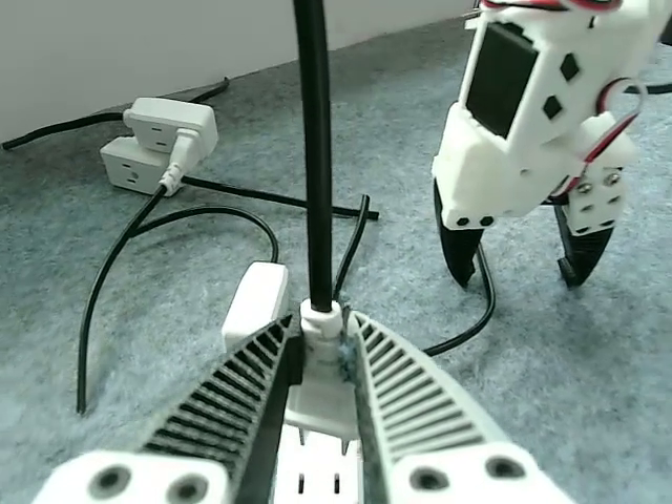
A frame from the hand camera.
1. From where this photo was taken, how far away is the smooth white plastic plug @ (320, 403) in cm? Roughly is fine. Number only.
13
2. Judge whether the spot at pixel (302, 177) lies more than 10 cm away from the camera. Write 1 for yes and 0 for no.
1
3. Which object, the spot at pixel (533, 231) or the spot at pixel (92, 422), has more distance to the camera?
spot at pixel (533, 231)
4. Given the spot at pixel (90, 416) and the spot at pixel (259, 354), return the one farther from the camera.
spot at pixel (90, 416)
